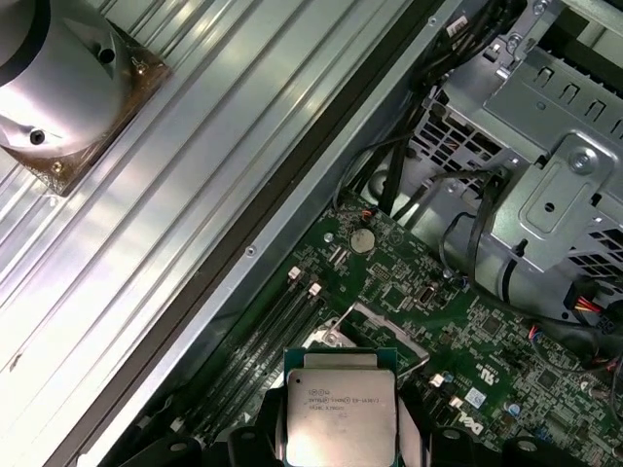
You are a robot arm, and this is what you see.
Operator: What is the distance between the camera and the surface at (559, 315)? Answer in centimeters.
Robot: about 31.7 cm
Operator: What distance is the surface at (473, 244) from the camera at? Answer in centimeters.
Robot: about 25.3 cm
Operator: How far does the camera sit from the surface at (563, 404)? Answer in centimeters.
Robot: about 29.6 cm
Operator: Distance of the surface at (455, 312) from the lens? Answer in centimeters.
Robot: about 30.9 cm
Operator: Work out how far the surface at (105, 237) is from the camera's viewpoint. Answer in centimeters.
Robot: about 35.7 cm
